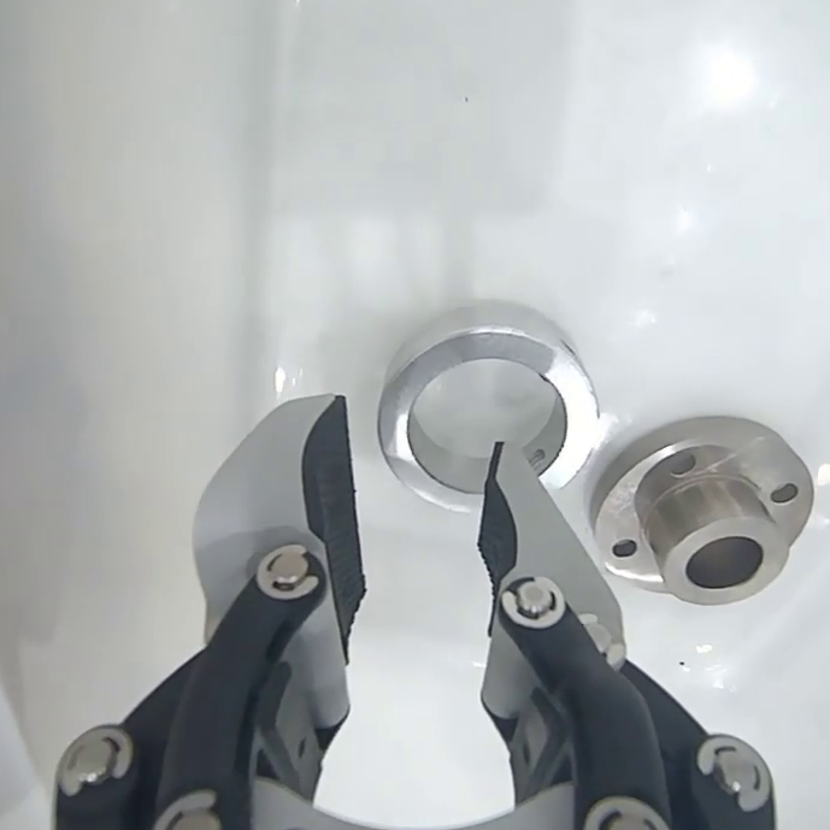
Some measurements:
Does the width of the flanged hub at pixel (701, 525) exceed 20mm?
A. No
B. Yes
B. Yes
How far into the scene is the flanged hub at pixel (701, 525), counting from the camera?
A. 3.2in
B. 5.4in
B. 5.4in
